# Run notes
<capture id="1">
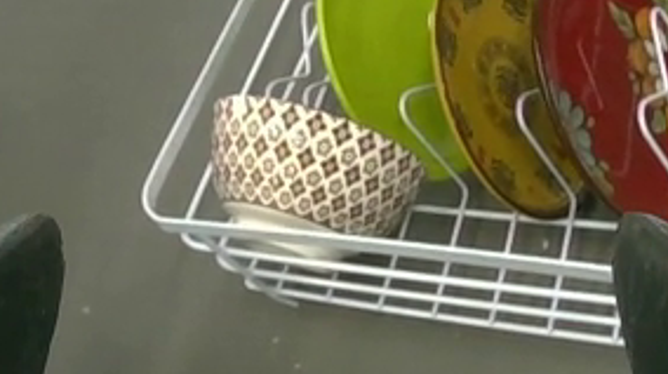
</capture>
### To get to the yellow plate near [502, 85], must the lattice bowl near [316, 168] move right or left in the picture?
Right.

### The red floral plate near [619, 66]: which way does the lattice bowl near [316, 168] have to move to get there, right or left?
Right.

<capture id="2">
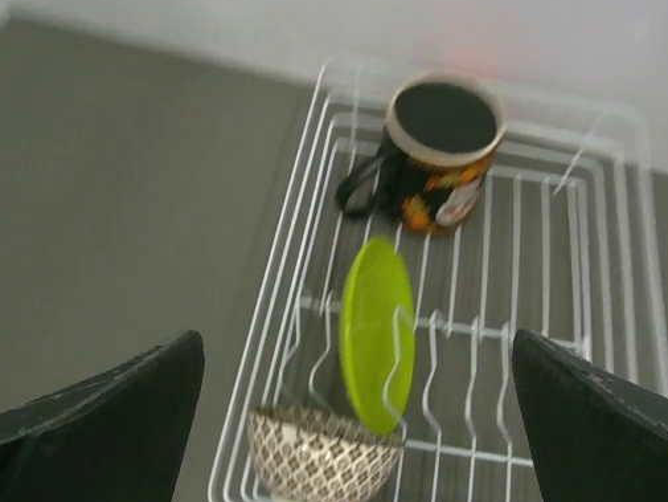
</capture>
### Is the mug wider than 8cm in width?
Yes.

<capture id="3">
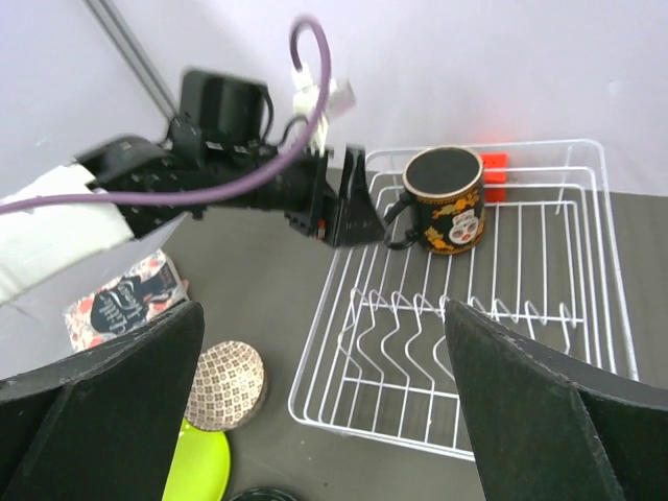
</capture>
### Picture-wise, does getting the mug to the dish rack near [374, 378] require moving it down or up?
Down.

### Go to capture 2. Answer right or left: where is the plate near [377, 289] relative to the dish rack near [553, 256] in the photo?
Left.

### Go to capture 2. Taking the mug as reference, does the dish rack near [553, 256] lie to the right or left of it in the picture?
Right.

